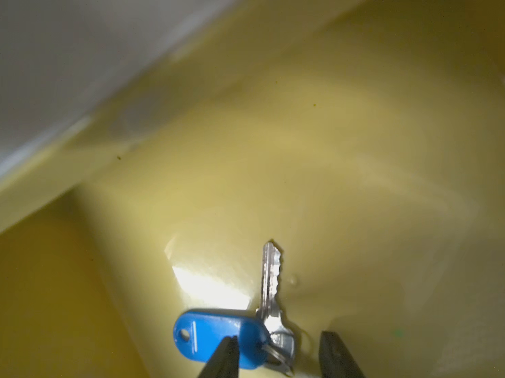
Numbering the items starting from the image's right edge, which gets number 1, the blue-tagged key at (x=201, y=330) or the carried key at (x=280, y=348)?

the carried key

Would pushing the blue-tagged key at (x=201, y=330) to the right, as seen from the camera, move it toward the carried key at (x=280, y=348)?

yes

